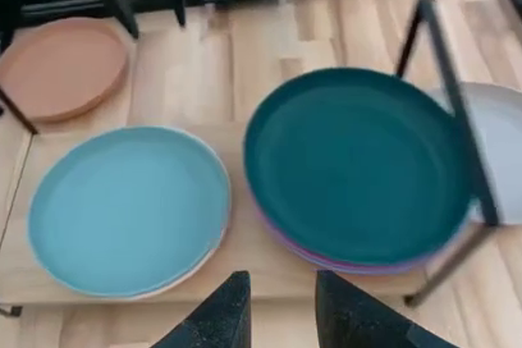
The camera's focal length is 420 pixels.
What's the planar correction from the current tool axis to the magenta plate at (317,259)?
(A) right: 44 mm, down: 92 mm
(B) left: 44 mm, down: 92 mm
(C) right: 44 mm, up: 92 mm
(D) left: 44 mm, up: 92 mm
A
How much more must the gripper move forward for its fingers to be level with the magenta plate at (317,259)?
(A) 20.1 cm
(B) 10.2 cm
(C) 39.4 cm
A
